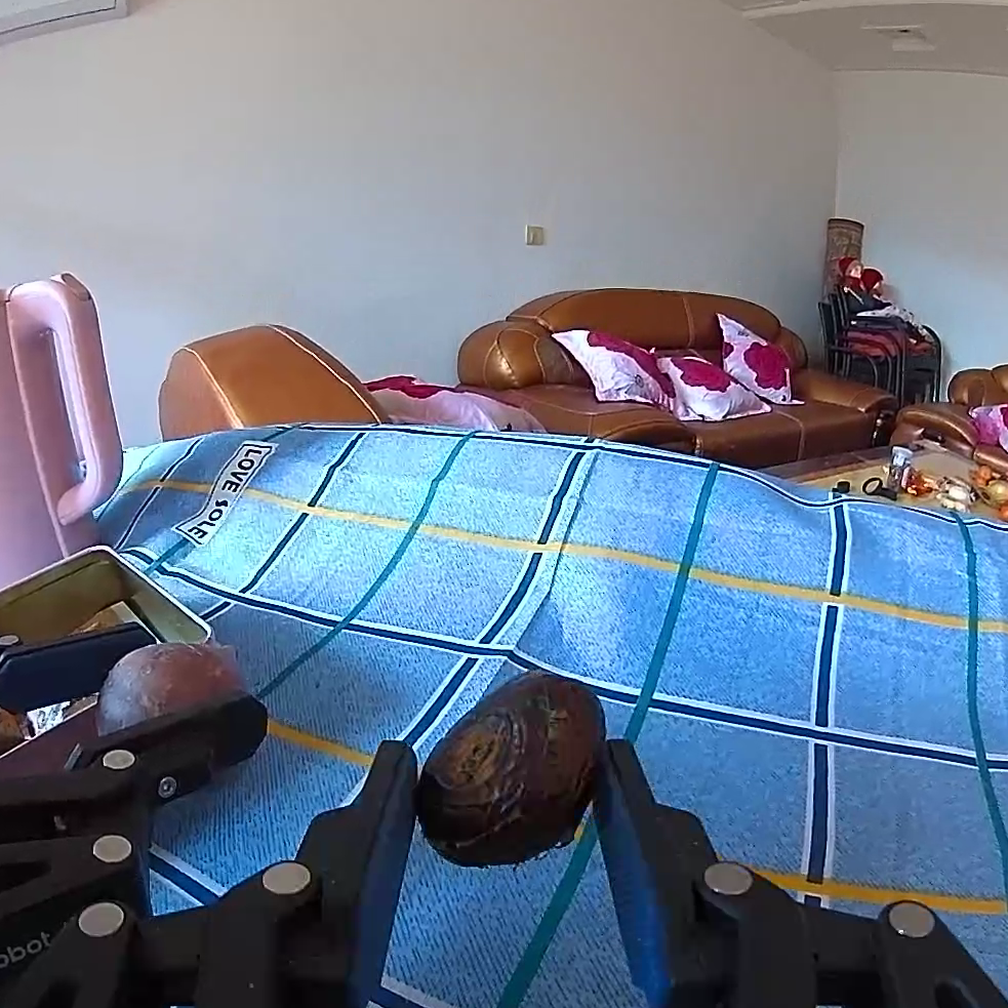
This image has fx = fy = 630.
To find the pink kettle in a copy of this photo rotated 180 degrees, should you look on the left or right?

right

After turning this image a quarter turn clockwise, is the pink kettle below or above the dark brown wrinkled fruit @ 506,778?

above

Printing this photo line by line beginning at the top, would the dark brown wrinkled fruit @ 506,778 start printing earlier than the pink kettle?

no

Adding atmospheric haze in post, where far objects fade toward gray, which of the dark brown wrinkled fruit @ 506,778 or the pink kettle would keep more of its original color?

the dark brown wrinkled fruit

